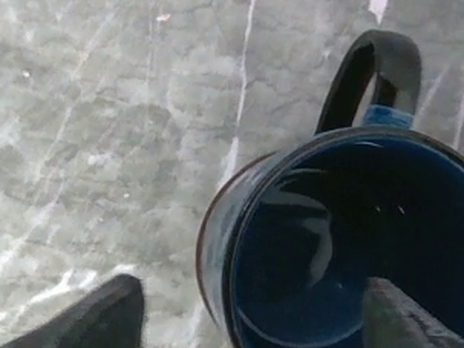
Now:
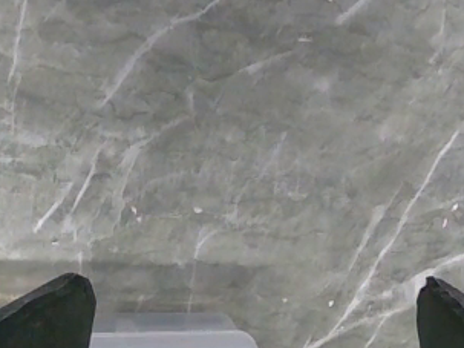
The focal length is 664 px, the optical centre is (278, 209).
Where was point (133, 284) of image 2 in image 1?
out of view
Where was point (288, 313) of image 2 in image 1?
out of view
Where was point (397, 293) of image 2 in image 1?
out of view
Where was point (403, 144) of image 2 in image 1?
out of view
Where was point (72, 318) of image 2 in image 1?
on the gripper
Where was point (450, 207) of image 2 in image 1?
out of view
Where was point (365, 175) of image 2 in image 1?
out of view
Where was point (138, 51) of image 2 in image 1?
out of view
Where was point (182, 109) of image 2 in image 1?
out of view
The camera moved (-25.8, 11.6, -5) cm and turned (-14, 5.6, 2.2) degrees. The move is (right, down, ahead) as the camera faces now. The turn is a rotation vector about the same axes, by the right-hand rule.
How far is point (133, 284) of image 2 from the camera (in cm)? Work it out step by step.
Same point in image 1: out of view, so can't triangulate
Estimated depth: about 28.1 cm
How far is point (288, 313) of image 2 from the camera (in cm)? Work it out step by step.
Same point in image 1: out of view, so can't triangulate
Estimated depth: about 30.6 cm
